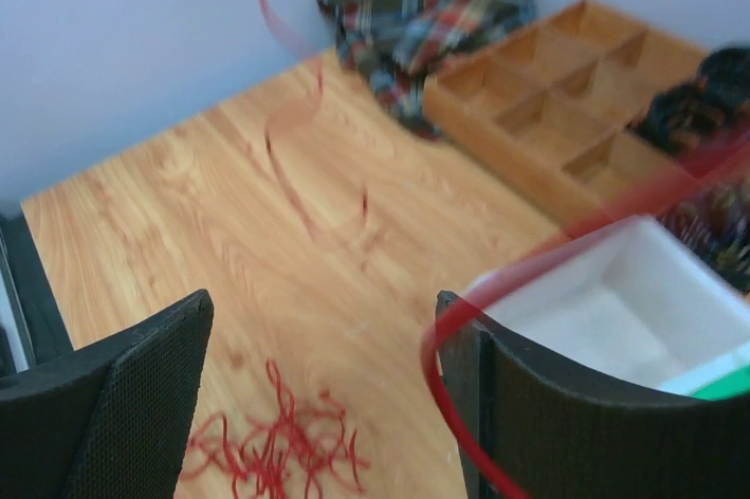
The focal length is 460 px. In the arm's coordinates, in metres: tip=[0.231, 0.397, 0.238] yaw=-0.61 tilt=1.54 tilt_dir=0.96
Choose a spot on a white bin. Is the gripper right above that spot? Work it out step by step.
White bin: at (632, 309)
Where the gripper would land: (365, 467)
Offset right in the picture ≈ 0.224 m
Offset up in the picture ≈ 0.113 m
Picture right, in the arm's axes = (cos(yaw), sin(yaw)) = (cos(-0.61), sin(-0.61)) = (0.820, -0.573)
Picture up, in the arm's axes = (-sin(yaw), cos(yaw)) = (0.573, 0.820)
Move = offset right * picture right + offset up * picture up = 0.224 * (0.820, -0.573) + 0.113 * (0.573, 0.820) = (0.248, -0.036) m
Target = tip + move = (0.231, 0.397) + (0.248, -0.036) = (0.479, 0.361) m
Distance to move = sqrt(0.248^2 + (-0.036)^2) = 0.251 m
Lined up (within 0.02 m)? 0.251 >= 0.02, so no
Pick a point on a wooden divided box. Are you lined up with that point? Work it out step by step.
Wooden divided box: at (535, 103)
Where the gripper would land: (365, 467)
Offset right in the picture ≈ 0.194 m
Offset up in the picture ≈ 0.338 m
Picture right, in the arm's axes = (cos(yaw), sin(yaw)) = (cos(-0.61), sin(-0.61)) = (0.820, -0.573)
Picture up, in the arm's axes = (-sin(yaw), cos(yaw)) = (0.573, 0.820)
Move = offset right * picture right + offset up * picture up = 0.194 * (0.820, -0.573) + 0.338 * (0.573, 0.820) = (0.353, 0.166) m
Target = tip + move = (0.231, 0.397) + (0.353, 0.166) = (0.584, 0.563) m
Distance to move = sqrt(0.353^2 + 0.166^2) = 0.390 m
Lined up (within 0.02 m)? 0.390 >= 0.02, so no
